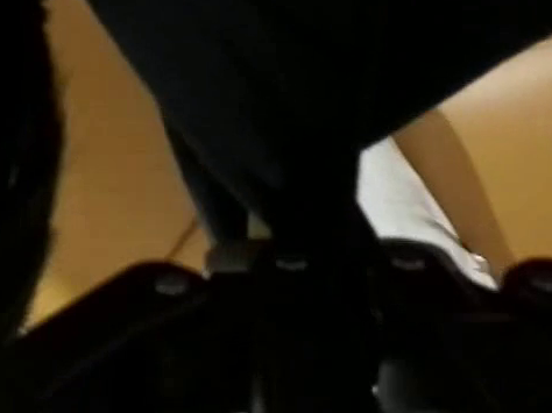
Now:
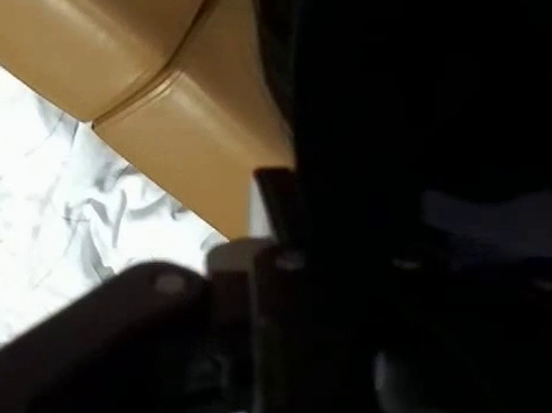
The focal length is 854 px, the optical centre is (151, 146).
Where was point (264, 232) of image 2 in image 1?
on the gripper
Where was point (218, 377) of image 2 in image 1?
on the gripper
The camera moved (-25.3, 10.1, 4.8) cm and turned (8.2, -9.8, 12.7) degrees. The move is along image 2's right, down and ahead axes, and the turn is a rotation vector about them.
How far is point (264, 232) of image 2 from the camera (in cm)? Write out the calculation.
In image 1: it moves with the camera, so can't triangulate
Depth by eye ≈ 15.1 cm
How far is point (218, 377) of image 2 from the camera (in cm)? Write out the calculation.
In image 1: it moves with the camera, so can't triangulate
Depth by eye ≈ 12.8 cm
